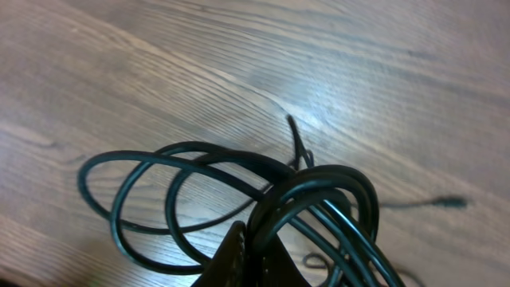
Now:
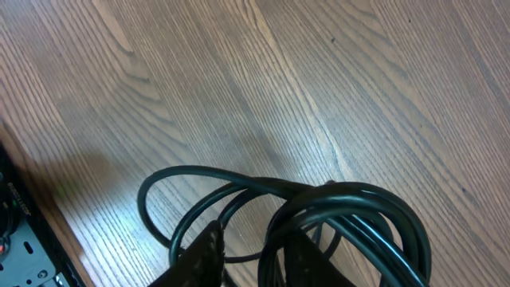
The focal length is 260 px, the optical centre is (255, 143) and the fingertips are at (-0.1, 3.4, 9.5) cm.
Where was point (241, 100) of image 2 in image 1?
[166, 117]
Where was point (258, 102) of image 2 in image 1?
[181, 108]
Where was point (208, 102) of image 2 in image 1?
[142, 138]
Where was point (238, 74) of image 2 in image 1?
[148, 98]
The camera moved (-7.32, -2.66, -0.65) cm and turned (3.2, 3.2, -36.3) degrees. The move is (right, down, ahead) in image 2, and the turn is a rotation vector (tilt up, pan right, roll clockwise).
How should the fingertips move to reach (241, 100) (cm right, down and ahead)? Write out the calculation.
Match in image 1: (166, 117)
Lens distortion: small
Corrected for the turn = (166, 117) rotated by (-3.2, -3.2, 36.3) degrees = (180, 78)
Parallax in x = 180 - 241 = -61 px
Pixels from centre = 180 - 255 = -75 px
Depth = (focal length · move right - pixels from centre · move ahead) / parallax = (260 · (-7.32) - (-75) · (-0.65)) / (-61) = (-1903.2 - 48.75) / (-61) = -1951.95 / (-61) = 32.0 cm
Right of the camera = (x - centre x) · depth / focal length = (241 - 255) · 32.0 / 260 = -1.7 cm
Down from the camera = (y - centre y) · depth / focal length = (100 - 143) · 32.0 / 260 = -5.3 cm
Offset = (right, down, depth) - fingertips = (-1.7, -5.3, 32.0) - (-0.1, 3.4, 9.5) = (-1.6, -8.7, 22.5) cm
Would the fingertips close on that exact spot? no
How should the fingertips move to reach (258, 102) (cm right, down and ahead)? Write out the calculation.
Match in image 1: (181, 108)
Lens distortion: small
Corrected for the turn = (181, 108) rotated by (-3.2, -3.2, 36.3) degrees = (198, 80)
Parallax in x = 198 - 258 = -60 px
Pixels from centre = 198 - 255 = -57 px
Depth = (focal length · move right - pixels from centre · move ahead) / parallax = (260 · (-7.32) - (-57) · (-0.65)) / (-60) = (-1903.2 - 37.05) / (-60) = -1940.25 / (-60) = 32.3 cm
Right of the camera = (x - centre x) · depth / focal length = (258 - 255) · 32.3 / 260 = 0.4 cm
Down from the camera = (y - centre y) · depth / focal length = (102 - 143) · 32.3 / 260 = -5.1 cm
Offset = (right, down, depth) - fingertips = (0.4, -5.1, 32.3) - (-0.1, 3.4, 9.5) = (0.5, -8.5, 22.8) cm
Would the fingertips close on that exact spot? no
